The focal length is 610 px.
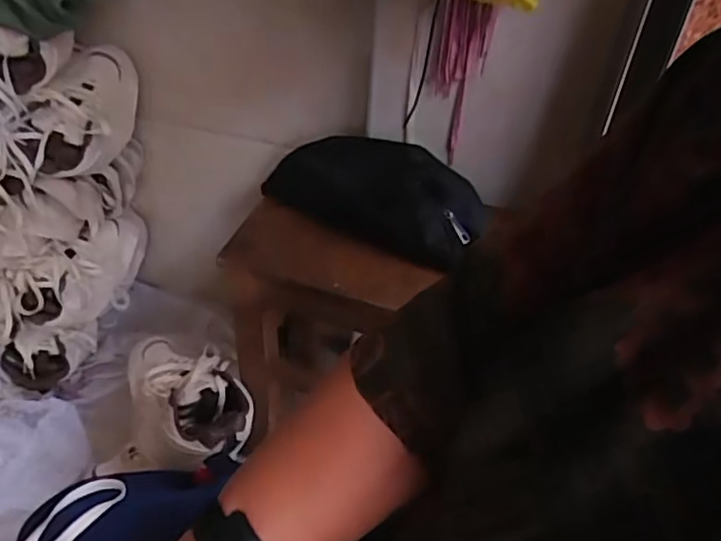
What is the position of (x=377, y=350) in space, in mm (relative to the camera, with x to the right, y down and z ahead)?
(10, 47, 354)

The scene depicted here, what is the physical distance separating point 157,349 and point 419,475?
569 mm

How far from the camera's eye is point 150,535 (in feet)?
1.54

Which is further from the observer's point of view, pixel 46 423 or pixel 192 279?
pixel 192 279

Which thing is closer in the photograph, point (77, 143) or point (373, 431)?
point (373, 431)

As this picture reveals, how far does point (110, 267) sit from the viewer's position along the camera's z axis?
36.26 inches

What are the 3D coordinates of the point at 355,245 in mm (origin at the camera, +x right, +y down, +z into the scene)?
(-5, -28, 672)

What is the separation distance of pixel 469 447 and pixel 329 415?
0.11m

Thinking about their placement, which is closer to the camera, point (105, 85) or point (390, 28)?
point (390, 28)

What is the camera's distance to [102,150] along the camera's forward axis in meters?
0.80

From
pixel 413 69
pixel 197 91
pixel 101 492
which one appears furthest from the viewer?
pixel 197 91

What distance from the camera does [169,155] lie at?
1021 mm

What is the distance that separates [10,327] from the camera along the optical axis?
841 millimetres

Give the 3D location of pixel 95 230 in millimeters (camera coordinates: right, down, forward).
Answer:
(-390, -60, 900)

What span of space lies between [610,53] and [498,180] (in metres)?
0.18

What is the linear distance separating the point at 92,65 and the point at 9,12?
12.8 centimetres

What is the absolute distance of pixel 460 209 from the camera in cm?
66.3

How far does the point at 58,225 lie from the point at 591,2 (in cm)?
73.4

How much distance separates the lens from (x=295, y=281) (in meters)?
0.67

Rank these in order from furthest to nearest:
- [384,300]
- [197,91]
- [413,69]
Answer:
[197,91], [413,69], [384,300]

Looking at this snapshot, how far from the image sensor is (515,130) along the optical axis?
720mm

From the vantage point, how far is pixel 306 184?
713 millimetres

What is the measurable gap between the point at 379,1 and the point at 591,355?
542mm
